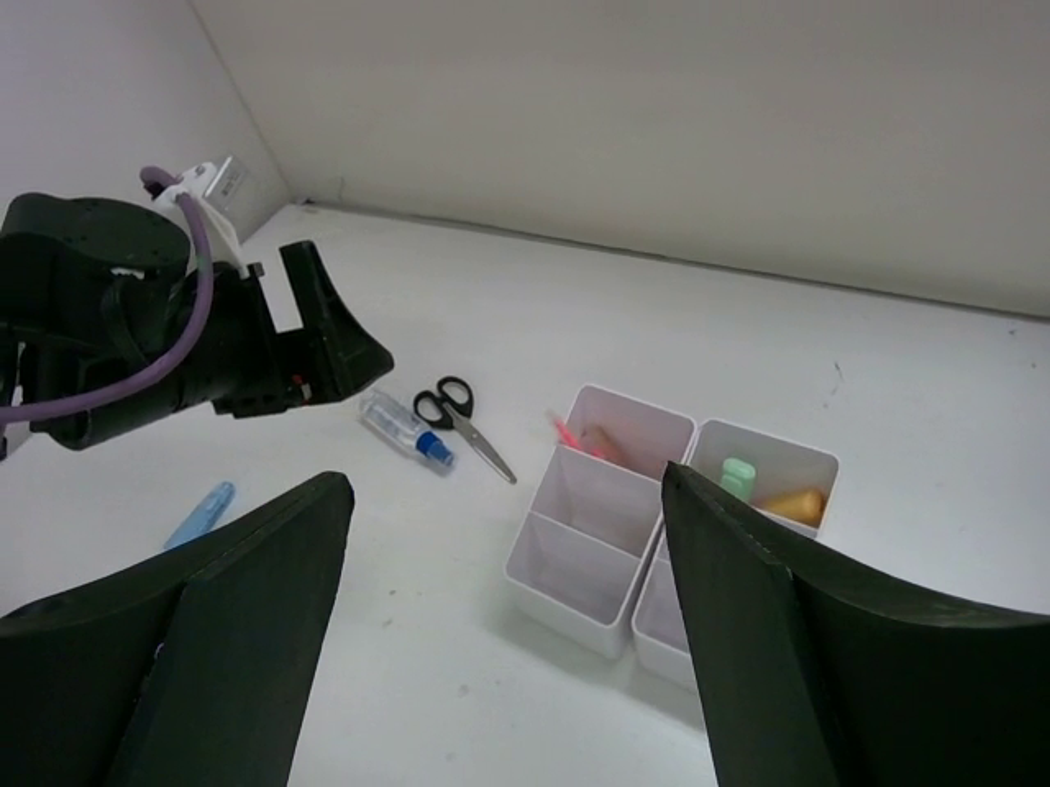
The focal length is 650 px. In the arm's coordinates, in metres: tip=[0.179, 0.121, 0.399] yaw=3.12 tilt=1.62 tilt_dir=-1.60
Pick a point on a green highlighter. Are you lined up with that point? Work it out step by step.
Green highlighter: pixel (739, 474)
Where the gripper would land if lowered straight down: below the image
Gap right in the image ~ 0.110 m
Gap up in the image ~ 0.177 m
Image right, in the arm's axes = (cos(yaw), sin(yaw)) = (cos(3.12), sin(3.12)) = (-1.000, 0.022)
Image up, in the arm's axes = (-sin(yaw), cos(yaw)) = (-0.022, -1.000)
Move = gap right * image right + gap up * image up = 0.110 * (-1.000, 0.022) + 0.177 * (-0.022, -1.000) = (-0.114, -0.175) m
Target = tip + move = (0.179, 0.121) + (-0.114, -0.175) = (0.065, -0.054) m
Distance to move = sqrt((-0.114)**2 + (-0.175)**2) = 0.209 m
Lined up (within 0.02 m)? 0.209 >= 0.02, so no
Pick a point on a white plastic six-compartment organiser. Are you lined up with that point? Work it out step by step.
White plastic six-compartment organiser: pixel (588, 564)
Where the gripper would land if lowered straight down: below the image
Gap right in the image ~ -0.001 m
Gap up in the image ~ 0.157 m
Image right, in the arm's axes = (cos(yaw), sin(yaw)) = (cos(3.12), sin(3.12)) = (-1.000, 0.022)
Image up, in the arm's axes = (-sin(yaw), cos(yaw)) = (-0.022, -1.000)
Move = gap right * image right + gap up * image up = -0.001 * (-1.000, 0.022) + 0.157 * (-0.022, -1.000) = (-0.002, -0.157) m
Target = tip + move = (0.179, 0.121) + (-0.002, -0.157) = (0.177, -0.036) m
Distance to move = sqrt((-0.002)**2 + (-0.157)**2) = 0.157 m
Lined up (within 0.02 m)? 0.157 >= 0.02, so no
